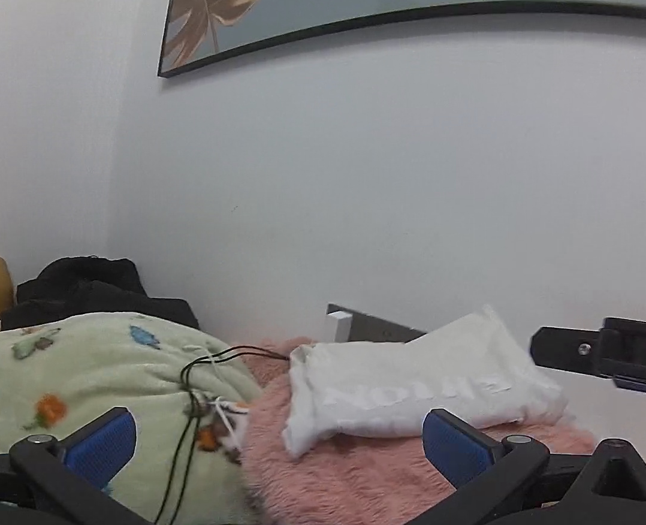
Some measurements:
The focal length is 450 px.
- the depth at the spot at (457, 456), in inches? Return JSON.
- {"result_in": 4.3}
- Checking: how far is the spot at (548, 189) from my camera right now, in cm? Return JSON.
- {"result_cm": 54.8}
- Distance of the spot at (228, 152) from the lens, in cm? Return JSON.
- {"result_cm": 95.6}
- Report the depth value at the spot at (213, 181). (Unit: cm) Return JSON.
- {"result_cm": 99.2}
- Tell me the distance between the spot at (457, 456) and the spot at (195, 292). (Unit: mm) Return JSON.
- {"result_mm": 992}
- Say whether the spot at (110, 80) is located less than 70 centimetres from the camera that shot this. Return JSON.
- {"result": false}
